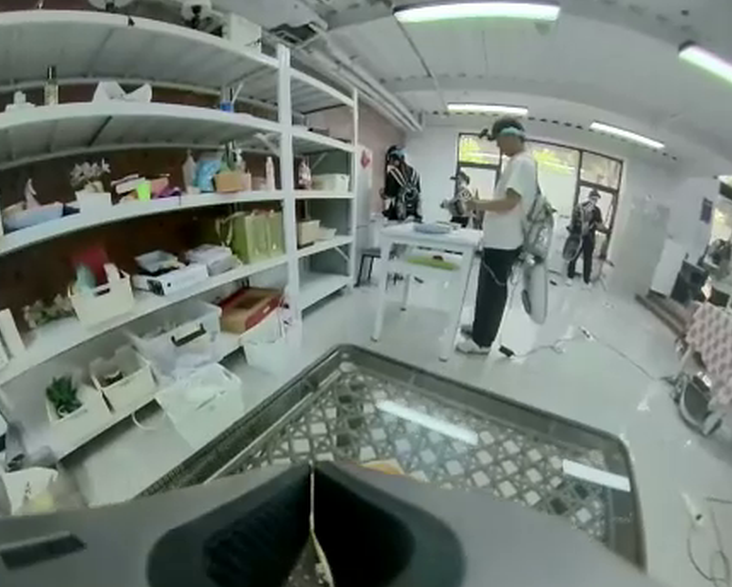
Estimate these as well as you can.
- Do you think pixel (338, 272) or pixel (161, 255) is closer to the camera?
= pixel (161, 255)
- the depth at pixel (111, 273)? Report lengths in inches. Digits only.
= 27.3
- What distance separates pixel (103, 446) from the camera? Report lengths in inches. Digits only.
= 27.3
